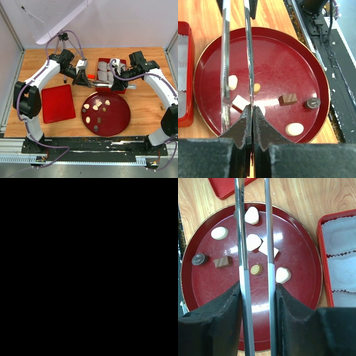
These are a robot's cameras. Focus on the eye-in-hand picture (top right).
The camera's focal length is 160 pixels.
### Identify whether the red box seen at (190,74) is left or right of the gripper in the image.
Left

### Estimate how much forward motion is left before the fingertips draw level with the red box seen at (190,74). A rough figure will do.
13 centimetres

